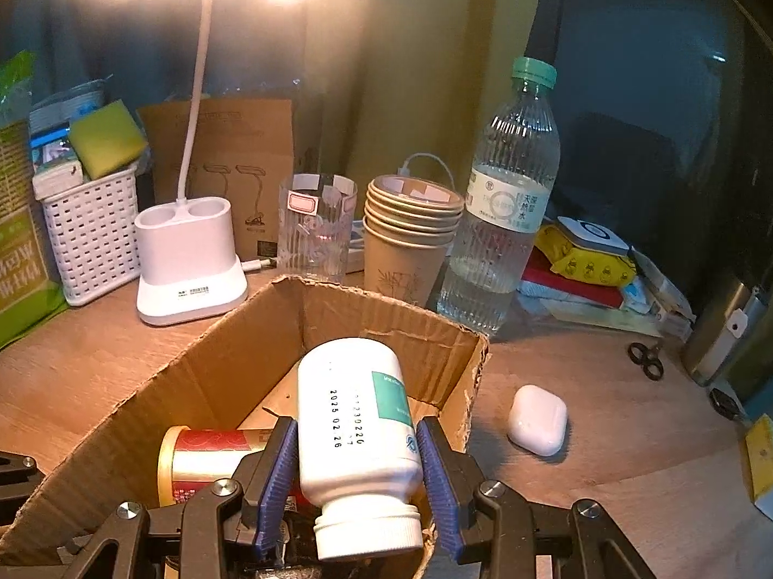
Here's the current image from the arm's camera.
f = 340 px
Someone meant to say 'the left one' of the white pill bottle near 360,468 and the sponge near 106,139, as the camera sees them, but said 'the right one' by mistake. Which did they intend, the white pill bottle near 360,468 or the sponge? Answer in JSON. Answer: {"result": "the sponge"}
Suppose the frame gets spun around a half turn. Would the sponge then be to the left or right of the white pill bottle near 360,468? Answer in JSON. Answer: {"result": "right"}
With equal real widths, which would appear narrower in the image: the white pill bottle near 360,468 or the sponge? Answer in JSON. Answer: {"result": "the sponge"}
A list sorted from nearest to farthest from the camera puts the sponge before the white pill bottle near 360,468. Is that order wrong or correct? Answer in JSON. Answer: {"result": "wrong"}
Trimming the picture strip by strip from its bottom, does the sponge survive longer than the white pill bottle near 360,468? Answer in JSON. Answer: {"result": "yes"}
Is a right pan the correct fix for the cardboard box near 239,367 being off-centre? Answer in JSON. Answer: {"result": "no"}
